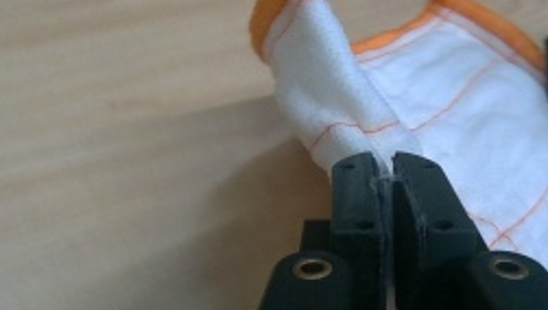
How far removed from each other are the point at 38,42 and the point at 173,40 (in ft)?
0.162

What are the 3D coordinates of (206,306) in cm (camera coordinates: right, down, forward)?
(-2.0, 4.6, 14.4)

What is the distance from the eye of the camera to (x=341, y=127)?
4.34 inches

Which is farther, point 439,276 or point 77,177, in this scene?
point 77,177

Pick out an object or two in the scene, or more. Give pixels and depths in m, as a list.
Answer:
- white cloth (487, 136): 0.133 m

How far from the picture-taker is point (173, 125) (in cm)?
18.2

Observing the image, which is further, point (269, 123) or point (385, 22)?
point (385, 22)

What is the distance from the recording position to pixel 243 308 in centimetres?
14.6

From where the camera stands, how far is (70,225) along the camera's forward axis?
0.498 feet

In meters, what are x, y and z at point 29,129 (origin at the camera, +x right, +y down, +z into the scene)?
(-0.080, -0.008, 0.169)

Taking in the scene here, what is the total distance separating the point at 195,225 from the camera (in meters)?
0.159

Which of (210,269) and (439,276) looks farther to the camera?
(210,269)

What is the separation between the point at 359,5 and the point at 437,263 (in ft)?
0.686

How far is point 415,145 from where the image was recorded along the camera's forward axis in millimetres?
109

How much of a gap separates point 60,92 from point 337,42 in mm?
113

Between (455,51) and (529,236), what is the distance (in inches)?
3.29

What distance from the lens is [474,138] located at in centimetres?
13.1

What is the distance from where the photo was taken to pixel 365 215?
82 mm
